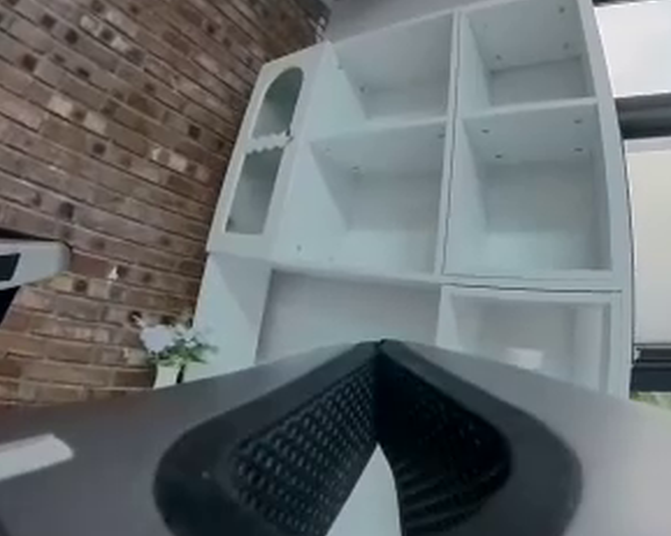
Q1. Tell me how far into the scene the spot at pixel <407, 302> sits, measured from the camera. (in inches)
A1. It's 37.6 inches away.

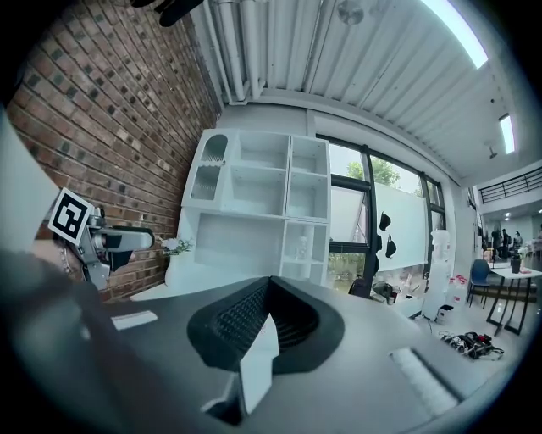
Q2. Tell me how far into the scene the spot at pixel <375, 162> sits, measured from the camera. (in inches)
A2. It's 63.4 inches away.

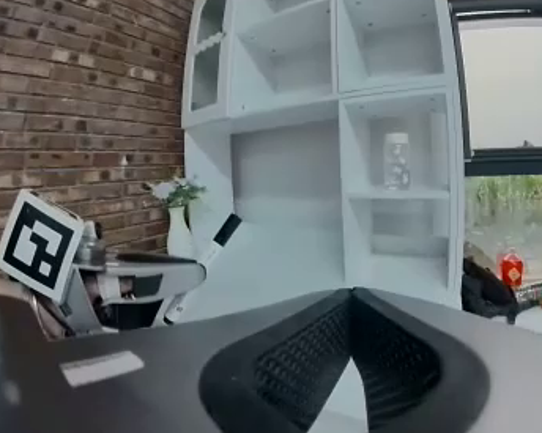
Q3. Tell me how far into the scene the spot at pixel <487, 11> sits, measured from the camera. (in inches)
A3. It's 21.5 inches away.

